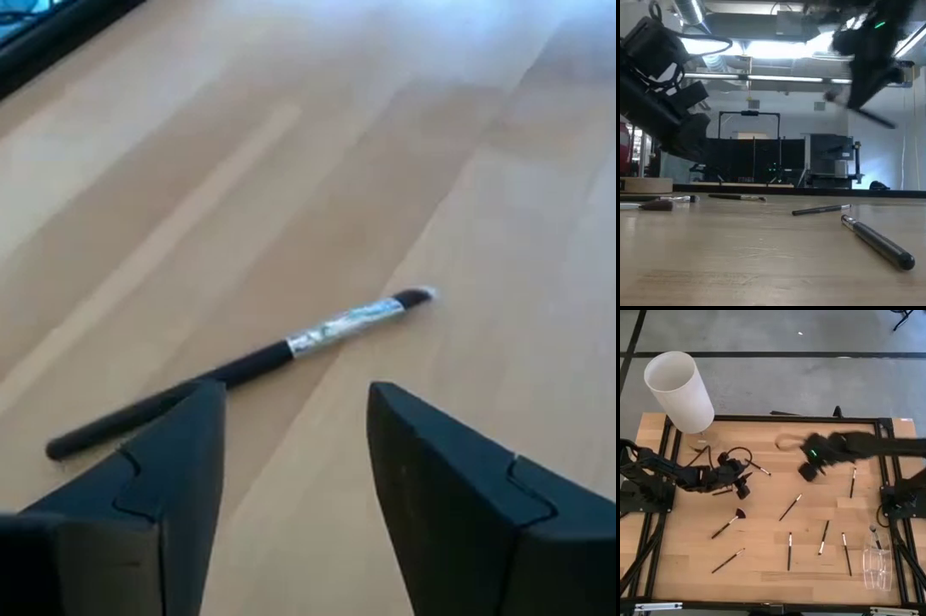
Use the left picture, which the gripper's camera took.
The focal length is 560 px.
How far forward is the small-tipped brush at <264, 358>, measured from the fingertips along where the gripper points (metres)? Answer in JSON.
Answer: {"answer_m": 0.07}
